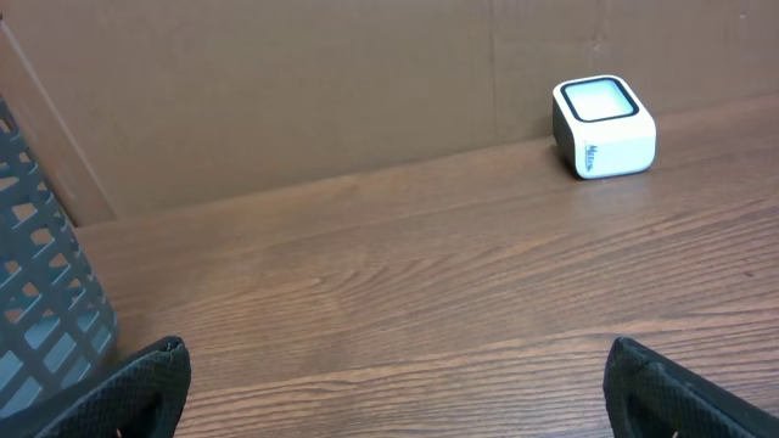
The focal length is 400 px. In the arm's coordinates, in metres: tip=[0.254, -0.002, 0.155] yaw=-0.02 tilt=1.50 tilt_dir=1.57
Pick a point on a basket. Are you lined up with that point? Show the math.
Basket: pixel (57, 318)
Spot straight below the gripper: below the picture
Error right in the picture ≈ -0.248 m
Error up in the picture ≈ 0.133 m
Picture right, in the arm's axes = (cos(yaw), sin(yaw)) = (cos(-0.02), sin(-0.02)) = (1.000, -0.020)
Picture up, in the arm's axes = (-sin(yaw), cos(yaw)) = (0.020, 1.000)
Move = error right × picture right + error up × picture up = -0.248 × (1.000, -0.020) + 0.133 × (0.020, 1.000) = (-0.245, 0.138) m
Target = tip + move = (0.254, -0.002) + (-0.245, 0.138) = (0.009, 0.136) m
Distance to move = √((-0.245)² + 0.138²) = 0.281 m
Lined up (within 0.02 m)? 0.281 ≥ 0.02, so no
